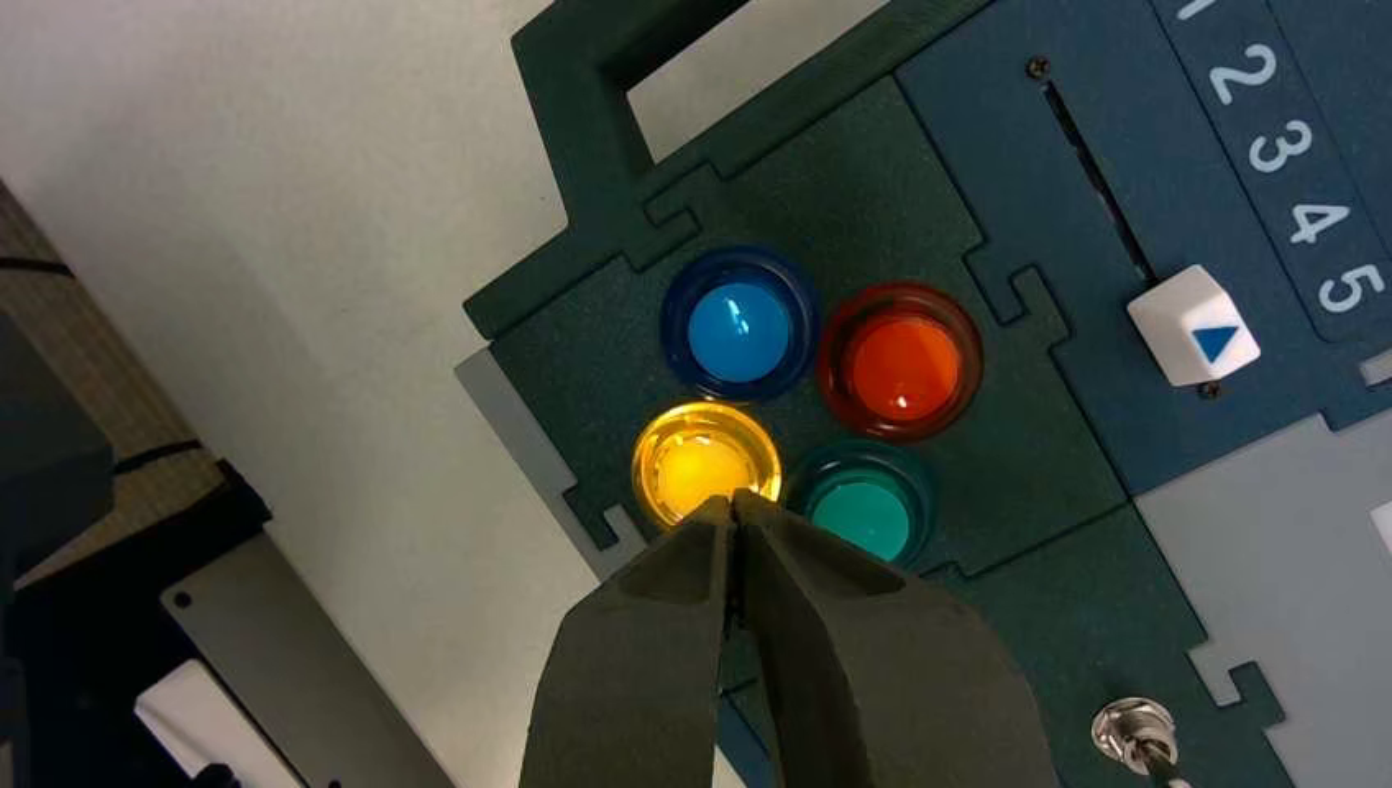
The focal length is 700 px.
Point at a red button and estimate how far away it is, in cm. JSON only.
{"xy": [900, 361], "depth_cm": 13.6}
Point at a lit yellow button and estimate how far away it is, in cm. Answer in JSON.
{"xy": [703, 460], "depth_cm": 14.8}
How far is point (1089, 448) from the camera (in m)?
0.14
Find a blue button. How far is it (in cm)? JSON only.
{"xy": [737, 324], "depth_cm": 13.8}
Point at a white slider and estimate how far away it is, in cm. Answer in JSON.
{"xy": [1195, 324], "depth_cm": 12.1}
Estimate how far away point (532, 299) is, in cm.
15.1
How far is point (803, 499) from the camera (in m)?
0.15
